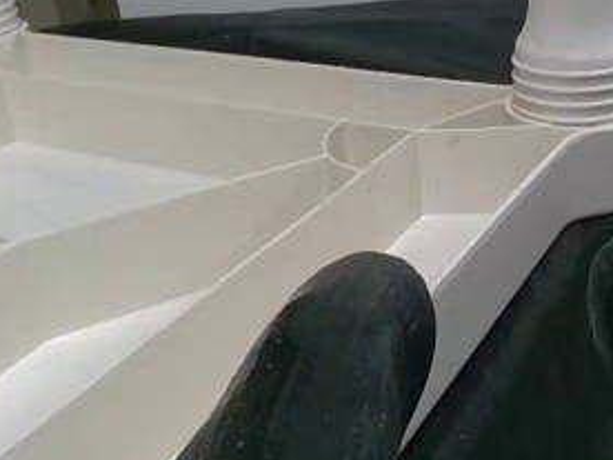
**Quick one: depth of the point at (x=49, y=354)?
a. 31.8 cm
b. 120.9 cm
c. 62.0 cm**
a

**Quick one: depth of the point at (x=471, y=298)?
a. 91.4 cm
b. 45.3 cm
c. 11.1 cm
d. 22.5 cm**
d

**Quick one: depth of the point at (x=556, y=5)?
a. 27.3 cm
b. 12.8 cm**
a

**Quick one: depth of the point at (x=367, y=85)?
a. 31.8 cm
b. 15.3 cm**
a

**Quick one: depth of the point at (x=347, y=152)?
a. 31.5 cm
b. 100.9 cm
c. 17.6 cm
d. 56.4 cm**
a

